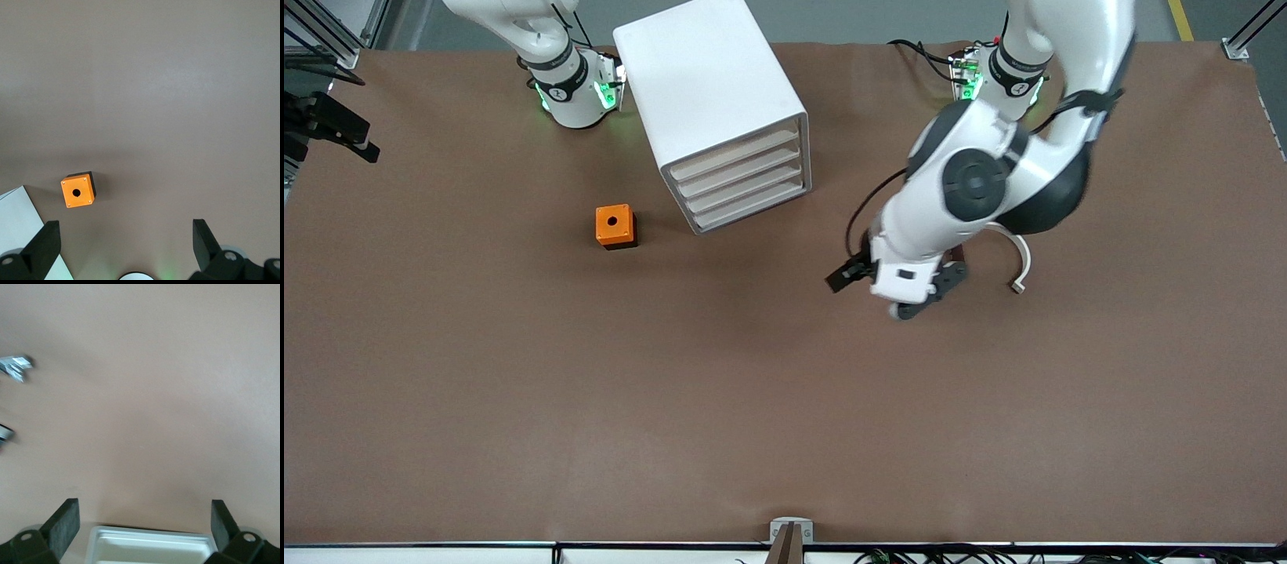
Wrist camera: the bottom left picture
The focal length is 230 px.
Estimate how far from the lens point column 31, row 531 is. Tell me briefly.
It's 116 mm away.

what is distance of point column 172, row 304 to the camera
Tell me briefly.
Somewhere near 360 mm.

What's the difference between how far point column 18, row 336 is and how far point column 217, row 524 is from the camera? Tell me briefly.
The gap is 250 mm.

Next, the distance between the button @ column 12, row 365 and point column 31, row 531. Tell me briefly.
Around 338 mm.

